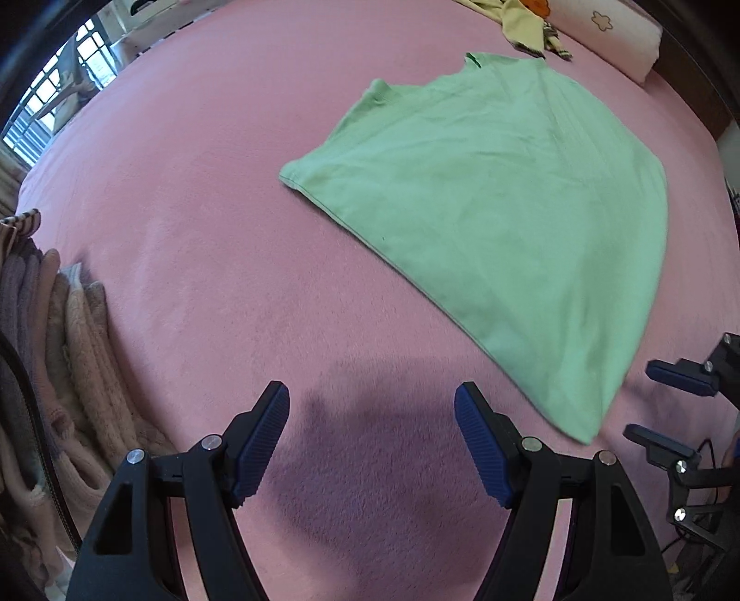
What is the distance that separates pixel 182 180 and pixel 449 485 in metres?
0.287

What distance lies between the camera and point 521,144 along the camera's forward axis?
17.3 centimetres

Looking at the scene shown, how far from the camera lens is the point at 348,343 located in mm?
144

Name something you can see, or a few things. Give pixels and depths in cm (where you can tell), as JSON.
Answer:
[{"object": "light green garment", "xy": [500, 222], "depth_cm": 15.4}, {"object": "small yellow garment", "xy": [523, 23]}]

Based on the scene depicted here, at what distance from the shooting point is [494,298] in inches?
5.62

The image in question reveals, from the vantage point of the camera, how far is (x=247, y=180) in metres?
0.175

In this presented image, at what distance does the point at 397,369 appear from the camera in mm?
140

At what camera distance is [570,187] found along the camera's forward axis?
0.162m

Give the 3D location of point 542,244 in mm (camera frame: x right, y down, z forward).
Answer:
(107, -42, 149)

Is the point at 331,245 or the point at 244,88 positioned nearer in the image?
the point at 331,245

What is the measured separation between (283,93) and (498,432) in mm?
299

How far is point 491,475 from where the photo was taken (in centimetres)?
6.3

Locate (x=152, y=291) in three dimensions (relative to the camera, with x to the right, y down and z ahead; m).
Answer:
(-0.154, -0.014, 0.158)

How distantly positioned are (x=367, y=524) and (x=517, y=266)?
0.540 feet

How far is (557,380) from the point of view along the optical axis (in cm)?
13.0

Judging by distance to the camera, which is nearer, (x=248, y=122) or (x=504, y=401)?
(x=504, y=401)

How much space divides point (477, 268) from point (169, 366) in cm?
19.5
